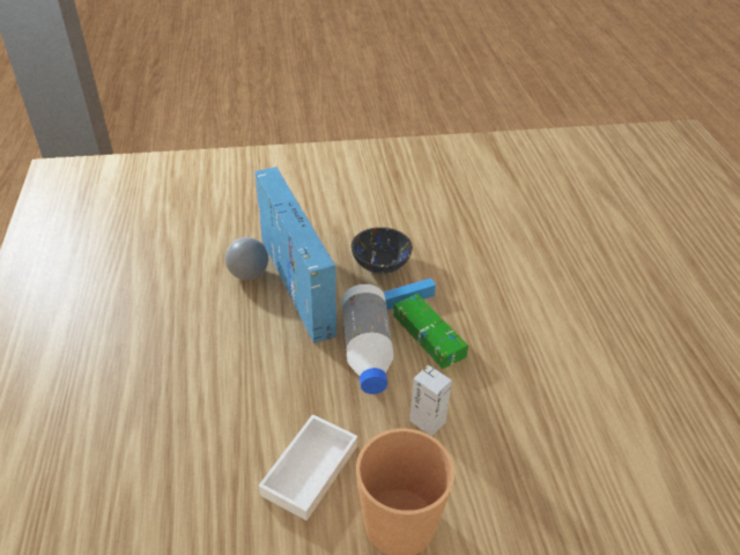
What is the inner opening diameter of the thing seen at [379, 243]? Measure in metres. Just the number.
0.076
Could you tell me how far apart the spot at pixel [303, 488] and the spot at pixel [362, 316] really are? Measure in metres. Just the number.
0.210
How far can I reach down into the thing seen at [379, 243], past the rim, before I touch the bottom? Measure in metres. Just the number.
0.029
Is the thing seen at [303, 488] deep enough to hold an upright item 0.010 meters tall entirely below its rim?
Yes.
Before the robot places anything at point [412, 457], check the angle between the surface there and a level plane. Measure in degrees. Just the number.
84
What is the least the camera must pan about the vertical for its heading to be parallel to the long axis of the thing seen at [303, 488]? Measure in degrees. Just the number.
28
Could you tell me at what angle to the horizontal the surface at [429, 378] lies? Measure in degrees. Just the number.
0
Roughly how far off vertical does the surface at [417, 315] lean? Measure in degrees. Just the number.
90
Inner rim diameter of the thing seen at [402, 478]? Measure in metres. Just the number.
0.081
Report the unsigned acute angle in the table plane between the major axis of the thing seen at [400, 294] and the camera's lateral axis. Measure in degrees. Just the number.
24
